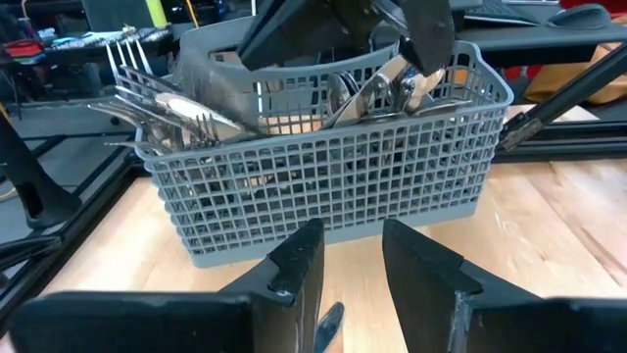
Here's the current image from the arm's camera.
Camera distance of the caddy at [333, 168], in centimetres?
~27.0 centimetres
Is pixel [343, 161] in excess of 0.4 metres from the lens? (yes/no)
no
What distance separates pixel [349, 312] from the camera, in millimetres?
~263 millimetres
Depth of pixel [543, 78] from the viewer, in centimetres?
~115.9 centimetres
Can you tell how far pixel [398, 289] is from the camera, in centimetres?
~8.9 centimetres
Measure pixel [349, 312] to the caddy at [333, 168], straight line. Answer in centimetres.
~12.1 centimetres
